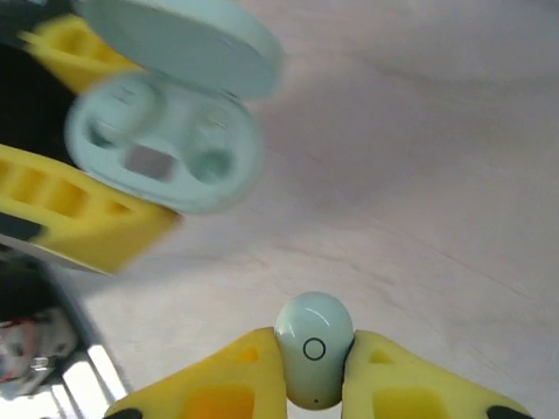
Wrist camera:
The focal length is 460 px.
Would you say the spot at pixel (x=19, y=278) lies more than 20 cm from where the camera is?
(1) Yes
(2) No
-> 1
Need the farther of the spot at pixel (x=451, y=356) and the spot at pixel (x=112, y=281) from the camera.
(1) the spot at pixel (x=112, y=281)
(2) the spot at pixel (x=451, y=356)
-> 1
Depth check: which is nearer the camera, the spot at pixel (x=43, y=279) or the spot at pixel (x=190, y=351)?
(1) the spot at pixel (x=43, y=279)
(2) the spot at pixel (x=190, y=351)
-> 2
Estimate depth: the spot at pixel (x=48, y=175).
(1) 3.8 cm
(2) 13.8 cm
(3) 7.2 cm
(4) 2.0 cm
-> 2
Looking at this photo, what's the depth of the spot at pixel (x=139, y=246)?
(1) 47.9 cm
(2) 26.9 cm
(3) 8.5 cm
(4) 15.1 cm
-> 4
